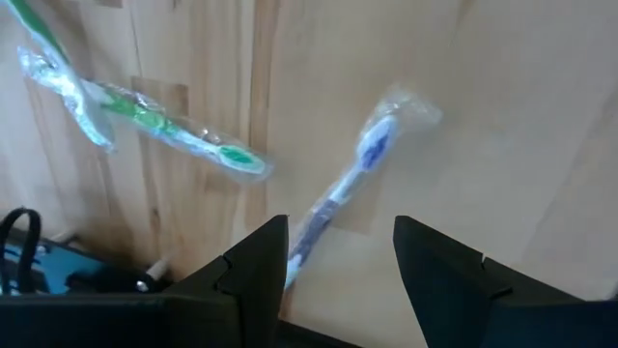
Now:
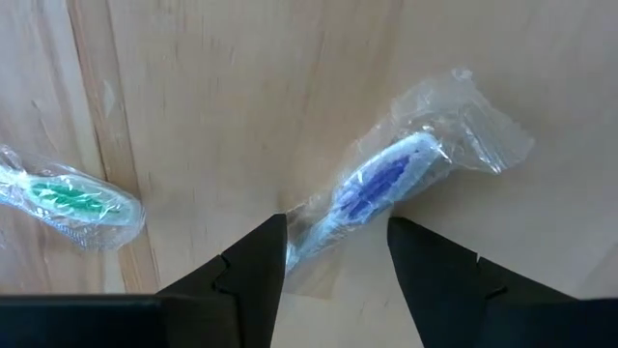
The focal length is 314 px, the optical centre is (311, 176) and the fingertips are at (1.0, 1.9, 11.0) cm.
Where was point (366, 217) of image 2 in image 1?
[375, 167]
